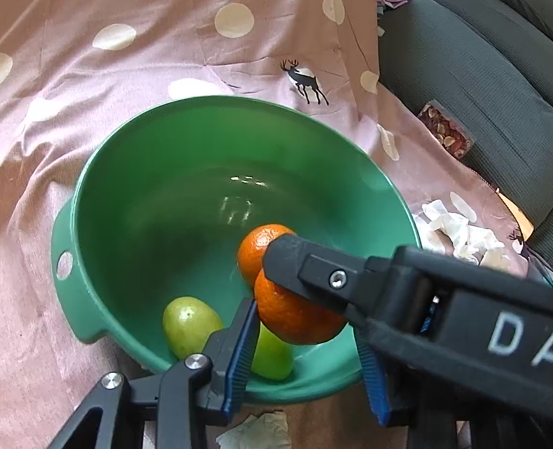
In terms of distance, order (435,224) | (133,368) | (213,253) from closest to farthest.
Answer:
(133,368)
(213,253)
(435,224)

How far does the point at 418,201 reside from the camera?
0.38 meters

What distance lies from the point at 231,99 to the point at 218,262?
12.2cm

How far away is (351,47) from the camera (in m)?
0.49

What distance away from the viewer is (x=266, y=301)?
0.358 feet

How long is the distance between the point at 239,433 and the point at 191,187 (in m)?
0.18

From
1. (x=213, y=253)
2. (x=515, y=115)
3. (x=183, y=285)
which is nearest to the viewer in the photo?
(x=183, y=285)

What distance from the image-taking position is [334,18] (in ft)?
1.45

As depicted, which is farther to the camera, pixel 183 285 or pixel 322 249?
pixel 183 285

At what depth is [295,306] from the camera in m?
0.10

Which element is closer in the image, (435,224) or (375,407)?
(375,407)

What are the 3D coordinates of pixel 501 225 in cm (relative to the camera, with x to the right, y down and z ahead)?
(44.1, -0.2, 45.1)

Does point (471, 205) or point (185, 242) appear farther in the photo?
point (471, 205)

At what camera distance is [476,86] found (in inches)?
19.24

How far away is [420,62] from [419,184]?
0.34 m

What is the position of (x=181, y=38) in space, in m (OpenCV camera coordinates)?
(-0.158, -0.293, 0.377)

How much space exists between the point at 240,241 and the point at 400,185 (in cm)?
27.2

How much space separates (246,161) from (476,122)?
1.741 ft

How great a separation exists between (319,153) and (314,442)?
0.22 meters

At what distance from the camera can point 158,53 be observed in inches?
13.97

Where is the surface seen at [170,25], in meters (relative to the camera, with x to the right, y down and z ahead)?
(-0.181, -0.319, 0.369)

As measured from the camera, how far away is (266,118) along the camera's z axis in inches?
8.81

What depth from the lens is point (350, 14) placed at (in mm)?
455
